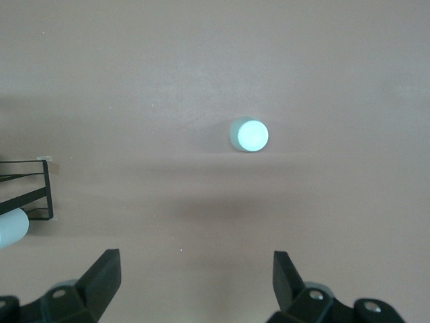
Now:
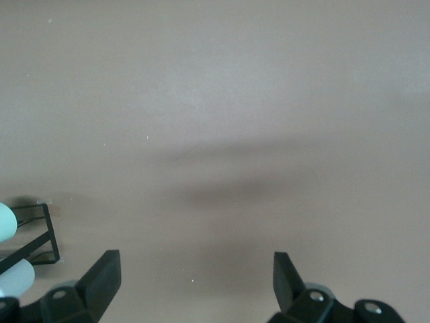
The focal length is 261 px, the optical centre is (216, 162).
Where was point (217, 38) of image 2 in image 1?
[229, 18]
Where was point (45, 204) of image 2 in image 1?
[45, 161]
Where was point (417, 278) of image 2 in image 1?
[393, 267]
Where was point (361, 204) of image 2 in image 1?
[348, 190]
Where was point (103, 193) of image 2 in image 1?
[104, 155]
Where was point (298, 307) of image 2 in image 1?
on the gripper
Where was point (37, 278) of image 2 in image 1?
[28, 234]
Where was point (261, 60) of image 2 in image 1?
[267, 43]
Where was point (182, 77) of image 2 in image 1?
[192, 51]
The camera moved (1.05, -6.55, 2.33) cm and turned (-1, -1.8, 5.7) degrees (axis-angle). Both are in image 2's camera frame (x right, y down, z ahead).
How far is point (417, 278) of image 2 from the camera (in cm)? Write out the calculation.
In image 1: (393, 267)
Lens distortion: small
With the camera's turn undone = (393, 267) rotated by (1, 1.8, -5.7) degrees = (414, 245)
Parallax in y = 245 - 278 = -33 px
Pixels from centre = 245 - 162 = 83 px
Depth = (focal length · move down - pixels from centre · move ahead) / parallax = (261 · (-6.55) - 83 · 2.33) / (-33) = (-1709.55 - 193.39) / (-33) = -1902.94 / (-33) = 57.7 cm
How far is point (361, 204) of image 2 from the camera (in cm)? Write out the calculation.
In image 1: (348, 190)
Lens distortion: small
With the camera's turn undone = (348, 190) rotated by (1, 1.8, -5.7) degrees = (360, 172)
Parallax in y = 172 - 204 = -32 px
Pixels from centre = 172 - 162 = 10 px
Depth = (focal length · move down - pixels from centre · move ahead) / parallax = (261 · (-6.55) - 10 · 2.33) / (-32) = (-1709.55 - 23.3) / (-32) = -1732.85 / (-32) = 54.2 cm
